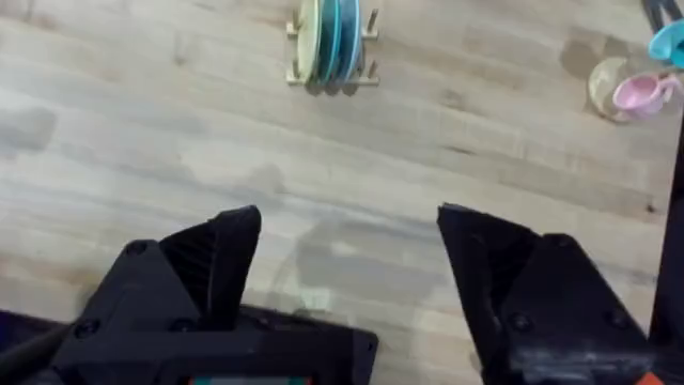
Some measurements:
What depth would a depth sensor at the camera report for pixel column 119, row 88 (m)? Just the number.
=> 0.516
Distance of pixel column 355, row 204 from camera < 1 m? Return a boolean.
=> True
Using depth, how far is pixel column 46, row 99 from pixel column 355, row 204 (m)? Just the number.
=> 0.425
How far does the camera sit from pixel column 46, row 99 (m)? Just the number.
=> 0.505
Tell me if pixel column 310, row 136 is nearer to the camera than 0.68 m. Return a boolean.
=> True
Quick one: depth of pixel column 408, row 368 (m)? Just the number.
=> 0.529
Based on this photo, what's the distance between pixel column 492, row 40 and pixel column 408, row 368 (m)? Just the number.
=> 0.486
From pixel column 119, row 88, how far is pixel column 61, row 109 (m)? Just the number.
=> 0.076
